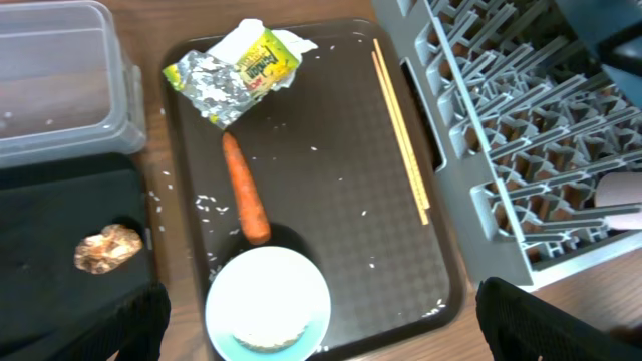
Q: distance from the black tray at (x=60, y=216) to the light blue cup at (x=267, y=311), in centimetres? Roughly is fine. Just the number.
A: 25
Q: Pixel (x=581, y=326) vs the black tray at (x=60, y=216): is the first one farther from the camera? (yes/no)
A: no
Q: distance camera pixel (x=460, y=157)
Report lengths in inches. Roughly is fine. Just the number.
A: 15
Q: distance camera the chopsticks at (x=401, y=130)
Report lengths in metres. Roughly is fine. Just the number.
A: 0.43
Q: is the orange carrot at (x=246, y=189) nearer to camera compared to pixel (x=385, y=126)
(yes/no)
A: yes
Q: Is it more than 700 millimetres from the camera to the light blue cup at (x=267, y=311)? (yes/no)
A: no
